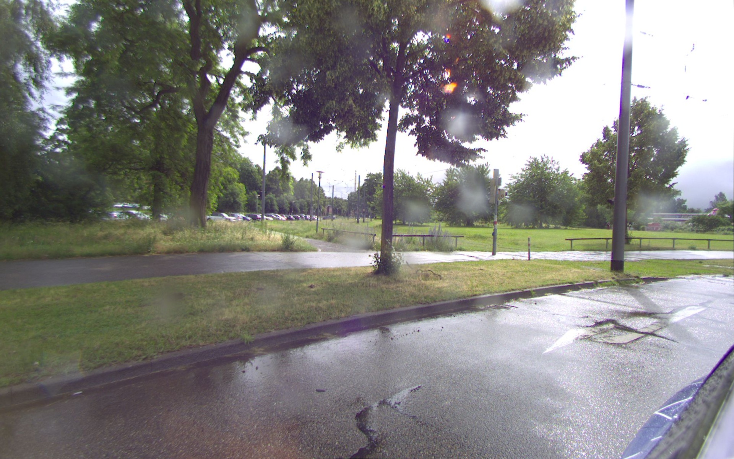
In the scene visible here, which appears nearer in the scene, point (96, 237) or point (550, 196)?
point (96, 237)

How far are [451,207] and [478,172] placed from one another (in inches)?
249

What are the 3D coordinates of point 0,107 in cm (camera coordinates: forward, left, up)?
(1310, 1250, 391)

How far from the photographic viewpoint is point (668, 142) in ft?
77.0

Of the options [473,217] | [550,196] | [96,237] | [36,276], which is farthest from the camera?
[473,217]

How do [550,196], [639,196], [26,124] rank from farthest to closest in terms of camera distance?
[550,196], [639,196], [26,124]

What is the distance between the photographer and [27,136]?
1458cm

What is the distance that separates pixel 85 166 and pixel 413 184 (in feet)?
144

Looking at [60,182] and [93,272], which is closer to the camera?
[93,272]

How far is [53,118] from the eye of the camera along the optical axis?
15976mm

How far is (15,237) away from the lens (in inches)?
442

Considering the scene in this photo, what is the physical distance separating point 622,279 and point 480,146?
5130 millimetres

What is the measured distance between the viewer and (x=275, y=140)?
9260 millimetres

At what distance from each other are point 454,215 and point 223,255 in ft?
157

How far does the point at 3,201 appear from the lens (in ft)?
49.1

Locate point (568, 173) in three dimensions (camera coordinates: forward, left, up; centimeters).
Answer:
(5080, -2758, 664)

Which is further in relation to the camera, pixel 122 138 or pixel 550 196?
pixel 550 196

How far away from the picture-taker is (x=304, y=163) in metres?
14.9

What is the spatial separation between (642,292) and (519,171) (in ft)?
163

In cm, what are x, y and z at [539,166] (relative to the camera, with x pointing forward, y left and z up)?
(5276, -2464, 790)

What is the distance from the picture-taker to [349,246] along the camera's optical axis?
712 inches

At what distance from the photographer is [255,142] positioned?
920 cm

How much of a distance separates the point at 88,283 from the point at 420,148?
8.39 meters
